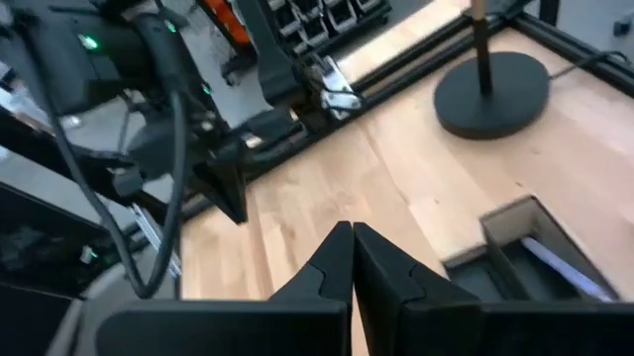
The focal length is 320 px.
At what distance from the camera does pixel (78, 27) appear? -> 8.2 inches.
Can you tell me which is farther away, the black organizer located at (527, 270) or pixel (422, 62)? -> Pixel (422, 62).
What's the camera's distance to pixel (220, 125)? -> 12.0 inches.
